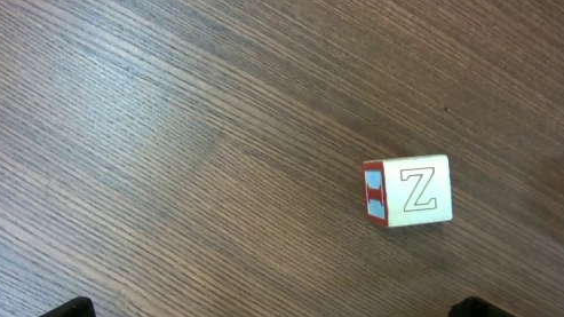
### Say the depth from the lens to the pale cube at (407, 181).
Roughly 6.4 in.

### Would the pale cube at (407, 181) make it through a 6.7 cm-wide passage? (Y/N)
Y.

